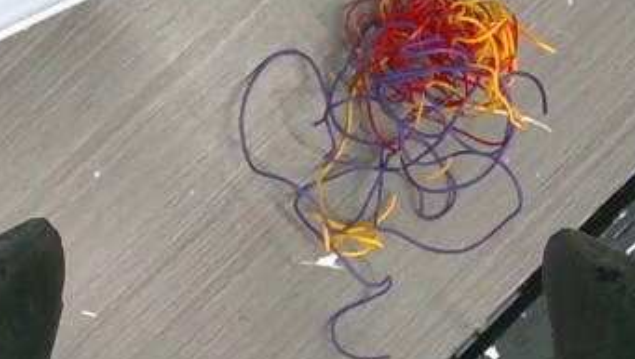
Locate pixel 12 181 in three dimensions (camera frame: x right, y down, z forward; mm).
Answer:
(-136, 1, 359)

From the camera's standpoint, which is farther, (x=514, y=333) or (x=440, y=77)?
(x=514, y=333)

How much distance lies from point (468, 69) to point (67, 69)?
0.630 feet

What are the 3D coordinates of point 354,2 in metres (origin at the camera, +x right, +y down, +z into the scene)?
(0.018, -0.086, 0.389)

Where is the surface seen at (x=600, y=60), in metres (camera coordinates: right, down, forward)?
(0.158, -0.067, 0.447)

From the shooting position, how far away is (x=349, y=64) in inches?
15.61

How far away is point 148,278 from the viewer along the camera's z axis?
39.4 cm

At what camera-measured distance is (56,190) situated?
0.367 m

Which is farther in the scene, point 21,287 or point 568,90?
point 568,90

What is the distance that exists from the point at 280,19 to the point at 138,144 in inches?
3.48

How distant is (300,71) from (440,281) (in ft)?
0.483

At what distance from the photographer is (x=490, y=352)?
0.478 meters

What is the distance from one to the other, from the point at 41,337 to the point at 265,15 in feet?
0.856

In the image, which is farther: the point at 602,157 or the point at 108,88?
the point at 602,157

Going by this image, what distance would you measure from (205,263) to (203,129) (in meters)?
0.068

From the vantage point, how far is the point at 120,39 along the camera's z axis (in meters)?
0.357

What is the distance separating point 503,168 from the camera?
44.4cm

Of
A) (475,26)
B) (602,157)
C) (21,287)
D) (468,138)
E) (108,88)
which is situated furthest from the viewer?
(602,157)

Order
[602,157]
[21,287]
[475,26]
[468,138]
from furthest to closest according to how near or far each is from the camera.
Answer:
[602,157], [468,138], [475,26], [21,287]

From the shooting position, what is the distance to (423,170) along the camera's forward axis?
0.428 meters

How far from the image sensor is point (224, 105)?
38.2 centimetres

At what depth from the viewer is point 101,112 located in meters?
0.363
